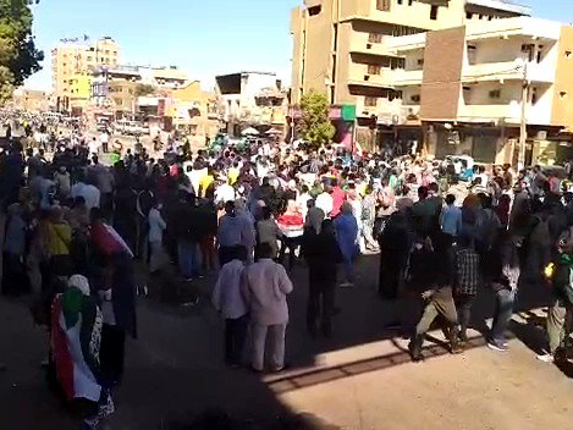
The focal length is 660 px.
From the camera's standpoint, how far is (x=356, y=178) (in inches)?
605

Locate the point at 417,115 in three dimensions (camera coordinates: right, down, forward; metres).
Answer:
(8.86, -6.74, 44.64)

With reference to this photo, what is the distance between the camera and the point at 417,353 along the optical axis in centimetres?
741

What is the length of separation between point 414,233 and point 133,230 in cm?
456

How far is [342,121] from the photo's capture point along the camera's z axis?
2011 inches

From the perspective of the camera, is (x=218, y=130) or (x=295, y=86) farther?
(x=218, y=130)

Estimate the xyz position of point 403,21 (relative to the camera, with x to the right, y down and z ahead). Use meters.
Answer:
(9.44, -15.58, 53.06)

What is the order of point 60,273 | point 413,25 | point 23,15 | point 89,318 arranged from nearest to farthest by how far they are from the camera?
point 89,318 → point 60,273 → point 23,15 → point 413,25

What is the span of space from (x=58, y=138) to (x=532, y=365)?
34.0 meters

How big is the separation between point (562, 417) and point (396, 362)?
1.84 metres

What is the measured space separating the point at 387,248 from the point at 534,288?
320cm

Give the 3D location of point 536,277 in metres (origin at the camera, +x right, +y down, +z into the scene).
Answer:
(4.24, 1.07, 11.11)

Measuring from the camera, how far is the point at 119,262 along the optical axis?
21.8 ft

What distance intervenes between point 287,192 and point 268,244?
233 inches

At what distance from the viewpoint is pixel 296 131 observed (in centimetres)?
5103

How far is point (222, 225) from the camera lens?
368 inches

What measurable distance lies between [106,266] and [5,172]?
9327 mm

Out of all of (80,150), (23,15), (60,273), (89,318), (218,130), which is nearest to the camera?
(89,318)

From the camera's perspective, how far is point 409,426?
230 inches

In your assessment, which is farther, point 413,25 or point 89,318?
point 413,25

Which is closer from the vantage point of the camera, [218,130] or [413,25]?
[413,25]

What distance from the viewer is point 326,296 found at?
309 inches

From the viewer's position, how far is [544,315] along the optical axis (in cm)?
947
